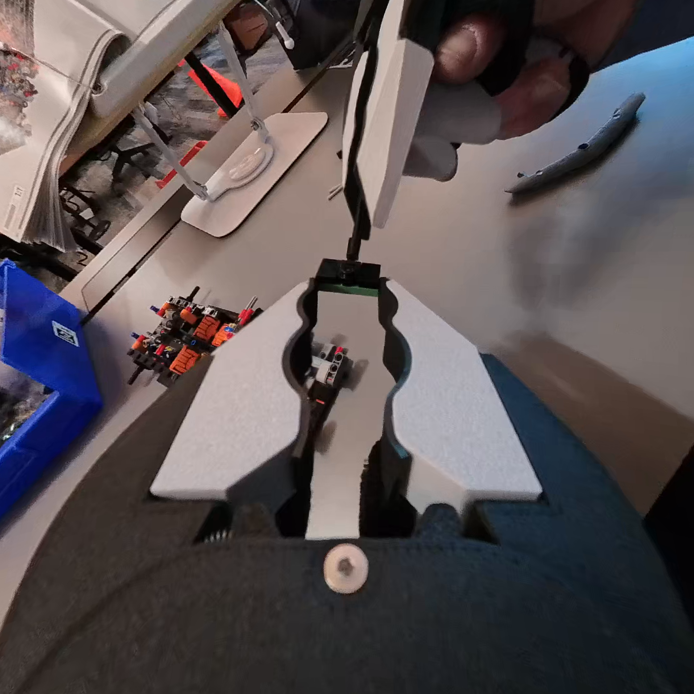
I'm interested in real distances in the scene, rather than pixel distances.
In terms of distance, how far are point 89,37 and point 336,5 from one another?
420 mm

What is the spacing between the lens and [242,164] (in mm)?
488

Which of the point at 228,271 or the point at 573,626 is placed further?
the point at 228,271

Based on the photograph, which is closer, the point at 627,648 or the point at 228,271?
the point at 627,648

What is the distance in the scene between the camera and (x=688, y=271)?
188 mm

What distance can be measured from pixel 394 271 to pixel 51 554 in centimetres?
26.0

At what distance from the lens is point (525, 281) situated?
0.228m

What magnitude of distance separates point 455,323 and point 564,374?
0.230 feet

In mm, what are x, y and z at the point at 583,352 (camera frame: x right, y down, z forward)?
(129, 1, 196)

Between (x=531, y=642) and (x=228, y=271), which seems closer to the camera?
(x=531, y=642)

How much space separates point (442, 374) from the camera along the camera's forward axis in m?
0.088

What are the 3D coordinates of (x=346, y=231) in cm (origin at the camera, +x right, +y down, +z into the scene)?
(-0.1, -11.3, 33.5)

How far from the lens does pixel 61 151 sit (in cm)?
31.6

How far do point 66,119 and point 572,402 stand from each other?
17.94 inches

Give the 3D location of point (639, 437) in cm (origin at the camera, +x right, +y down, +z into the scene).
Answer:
(13.5, 4.0, 17.0)

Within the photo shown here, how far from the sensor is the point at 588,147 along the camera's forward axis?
9.39 inches

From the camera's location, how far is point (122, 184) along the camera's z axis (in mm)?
3513

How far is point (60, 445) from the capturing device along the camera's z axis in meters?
0.382

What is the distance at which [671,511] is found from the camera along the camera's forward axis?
0.514ft

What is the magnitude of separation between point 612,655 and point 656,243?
0.234 metres
